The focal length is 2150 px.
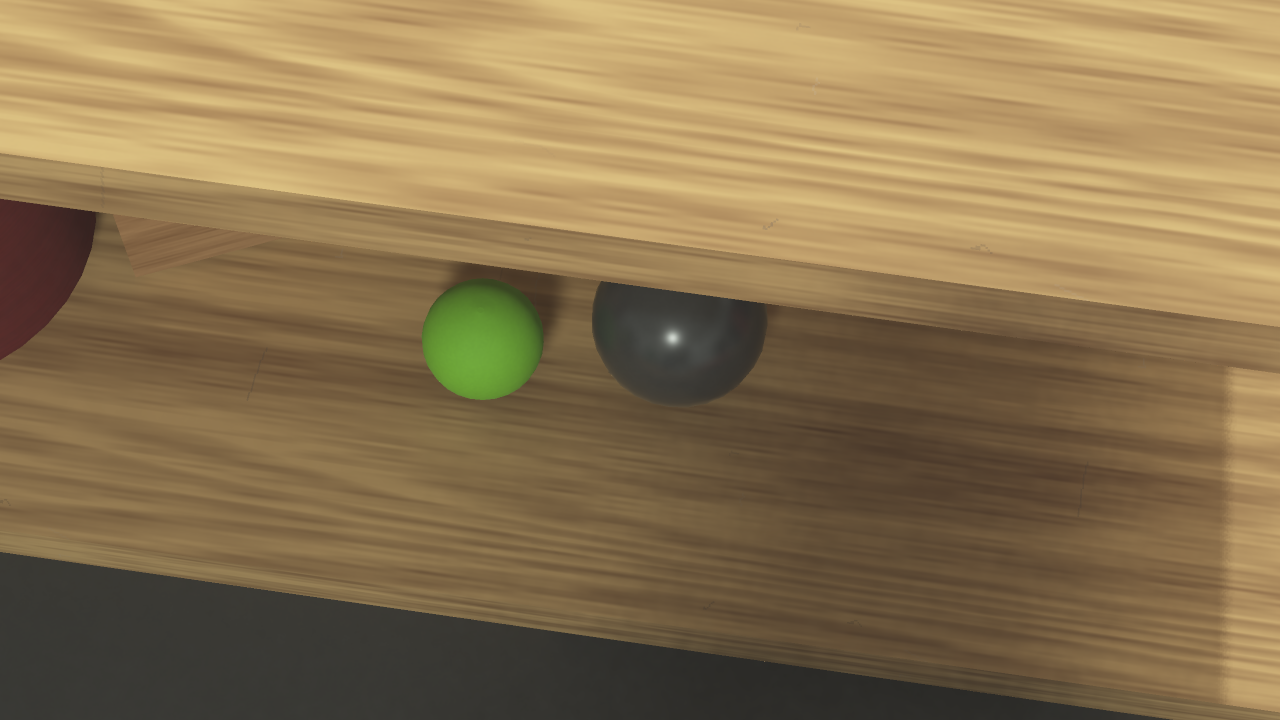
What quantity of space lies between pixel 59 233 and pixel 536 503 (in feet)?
0.410

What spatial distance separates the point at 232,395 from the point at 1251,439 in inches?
9.31

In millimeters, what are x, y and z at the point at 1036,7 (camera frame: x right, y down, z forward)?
(65, -57, 351)

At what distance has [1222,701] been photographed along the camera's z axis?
1.543 ft

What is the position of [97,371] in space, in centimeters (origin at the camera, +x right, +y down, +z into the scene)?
(-12.6, 0.3, 49.9)

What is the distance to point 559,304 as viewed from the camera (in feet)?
1.676

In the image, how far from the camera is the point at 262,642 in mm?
485

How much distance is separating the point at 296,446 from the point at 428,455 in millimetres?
30

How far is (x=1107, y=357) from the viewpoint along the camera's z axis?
0.508m

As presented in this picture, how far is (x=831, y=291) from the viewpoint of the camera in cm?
33.4

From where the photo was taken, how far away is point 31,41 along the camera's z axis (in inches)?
13.47

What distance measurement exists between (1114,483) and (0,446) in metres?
0.255

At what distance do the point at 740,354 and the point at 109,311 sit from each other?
0.495 feet

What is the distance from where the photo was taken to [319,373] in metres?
0.500

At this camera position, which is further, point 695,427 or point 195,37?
point 695,427

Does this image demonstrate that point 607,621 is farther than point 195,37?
Yes

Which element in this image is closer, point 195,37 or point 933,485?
point 195,37

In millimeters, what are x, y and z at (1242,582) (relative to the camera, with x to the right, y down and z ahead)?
(135, 50, 483)

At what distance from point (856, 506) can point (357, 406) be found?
0.117 meters

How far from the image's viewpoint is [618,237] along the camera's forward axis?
32.9cm

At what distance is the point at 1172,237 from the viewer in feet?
1.088
